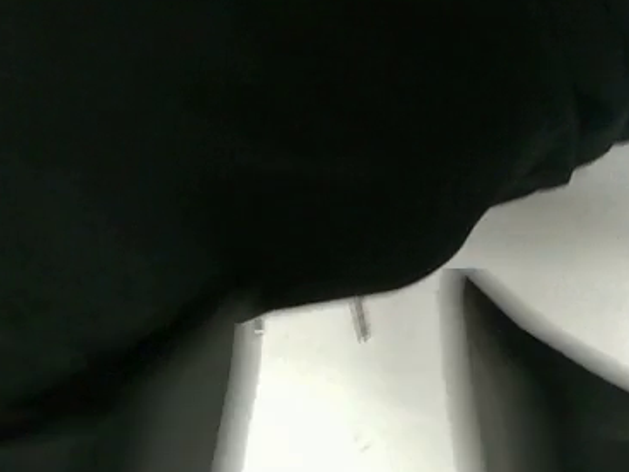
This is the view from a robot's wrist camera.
The spot at pixel (33, 320) is at a depth of one hundred fifty-nine millimetres.
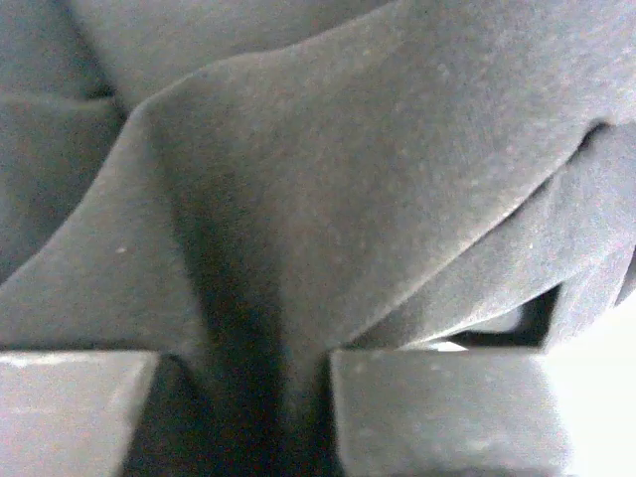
The spot at pixel (221, 84) is at a depth of eighty-five millimetres.
